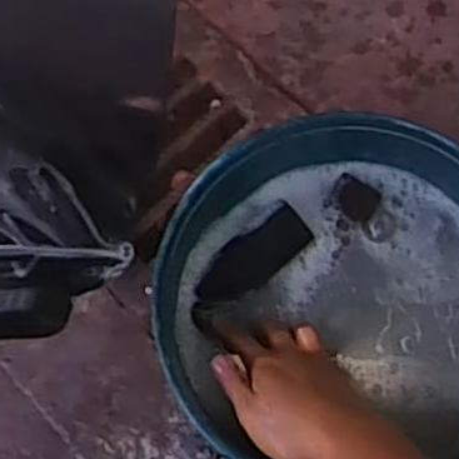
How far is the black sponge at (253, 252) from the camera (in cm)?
72.5
